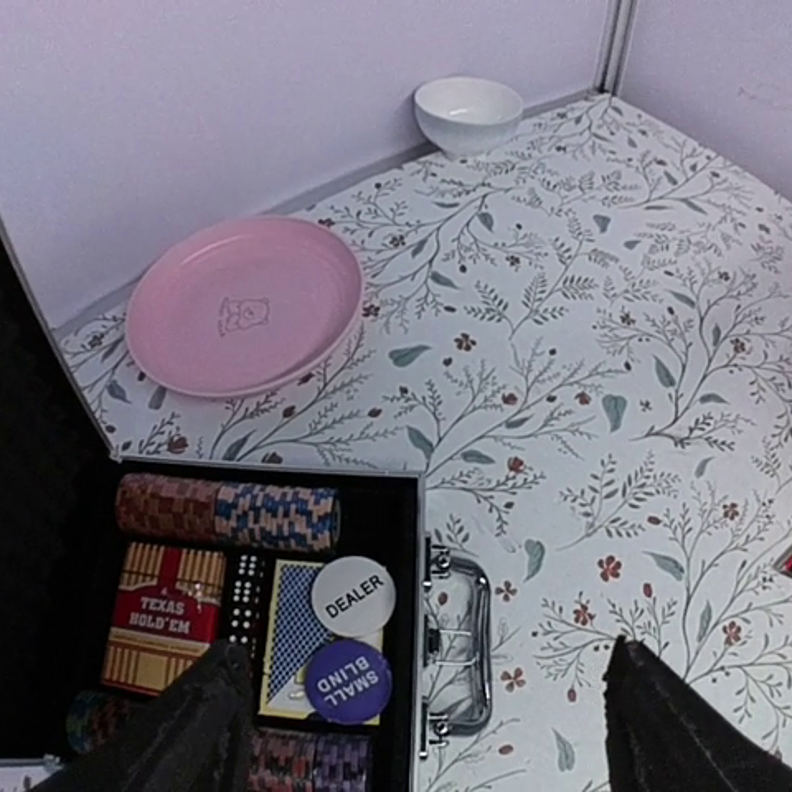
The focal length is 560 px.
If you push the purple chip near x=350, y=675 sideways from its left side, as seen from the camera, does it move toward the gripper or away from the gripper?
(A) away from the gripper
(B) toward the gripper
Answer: B
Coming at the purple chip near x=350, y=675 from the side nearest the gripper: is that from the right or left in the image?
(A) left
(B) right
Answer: B
